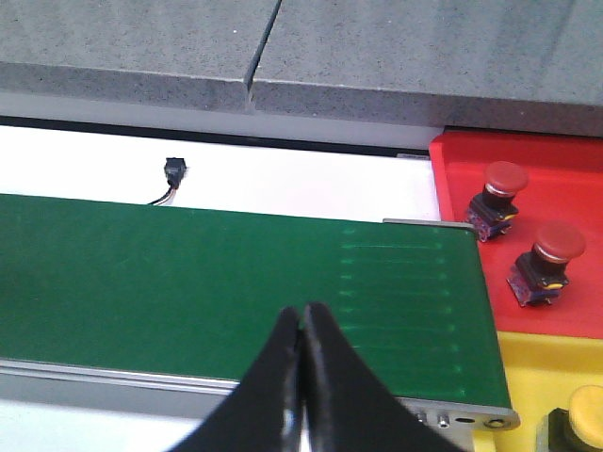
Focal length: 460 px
wrist camera vertical offset from the tool axis to the yellow button located at x=587, y=399 Answer: Down: 5.3 inches.
Check the distance from my fingertips to the red-domed button located at x=505, y=176. Answer: 14.2 inches.
Is the separation between the small black connector located at x=174, y=169 and the tool tip below 30 inches? Answer: Yes.
what sideways move puts the gripper in line with the yellow button located at x=587, y=399? Answer: Right: 6.8 inches.
Tell me the along-axis distance from the gripper's tips to the yellow button located at x=587, y=399. Answer: 5.1 inches.
